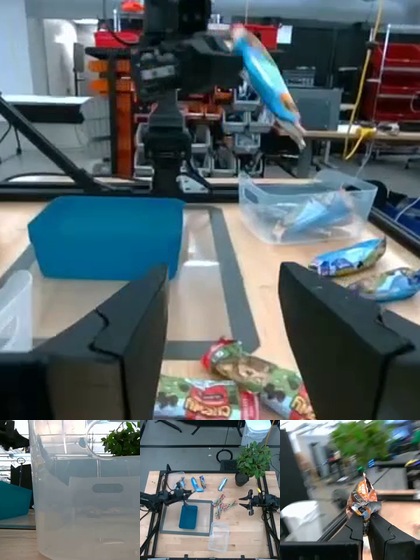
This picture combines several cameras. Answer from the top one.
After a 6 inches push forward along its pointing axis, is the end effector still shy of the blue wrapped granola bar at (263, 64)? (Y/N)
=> Y
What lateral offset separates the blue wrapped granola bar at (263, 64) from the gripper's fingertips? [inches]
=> right 2.5 inches
